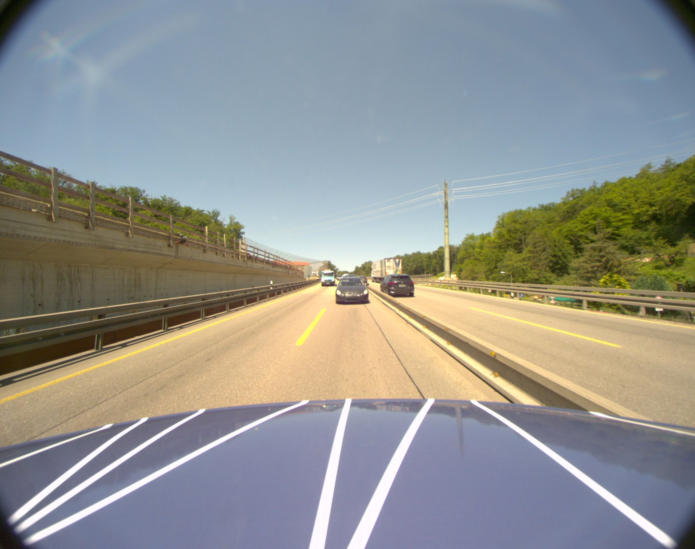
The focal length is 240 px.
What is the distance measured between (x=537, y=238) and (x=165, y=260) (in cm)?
7562

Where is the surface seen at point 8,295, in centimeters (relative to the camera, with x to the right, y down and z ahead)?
(-1041, 57, 747)

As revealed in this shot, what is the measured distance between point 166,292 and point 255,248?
38.5ft

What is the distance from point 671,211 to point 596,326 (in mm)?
70743

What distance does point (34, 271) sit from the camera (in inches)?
318

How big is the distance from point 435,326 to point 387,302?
657 cm

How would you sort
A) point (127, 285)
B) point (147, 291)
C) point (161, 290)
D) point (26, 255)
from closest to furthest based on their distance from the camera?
1. point (26, 255)
2. point (127, 285)
3. point (147, 291)
4. point (161, 290)

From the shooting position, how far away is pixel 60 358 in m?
5.40

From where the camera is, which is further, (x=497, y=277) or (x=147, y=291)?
(x=497, y=277)

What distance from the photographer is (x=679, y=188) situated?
170 feet

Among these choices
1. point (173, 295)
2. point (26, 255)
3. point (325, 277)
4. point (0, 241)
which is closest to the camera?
point (0, 241)

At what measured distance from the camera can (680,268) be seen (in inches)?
1594

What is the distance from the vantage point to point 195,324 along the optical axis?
9086mm

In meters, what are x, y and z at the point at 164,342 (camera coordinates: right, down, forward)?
(-4.96, 1.77, 6.57)

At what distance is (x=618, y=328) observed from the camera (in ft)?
23.4

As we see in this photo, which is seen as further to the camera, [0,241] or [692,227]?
[692,227]

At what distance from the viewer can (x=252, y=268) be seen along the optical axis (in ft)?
81.7

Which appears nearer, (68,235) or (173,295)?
(68,235)

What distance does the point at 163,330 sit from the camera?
7512 millimetres

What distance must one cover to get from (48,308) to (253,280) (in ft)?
64.0

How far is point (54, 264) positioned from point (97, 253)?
3.76 feet

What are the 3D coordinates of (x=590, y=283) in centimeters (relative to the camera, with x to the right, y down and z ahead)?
(3062, 80, 3092)

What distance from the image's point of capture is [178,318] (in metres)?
7.74
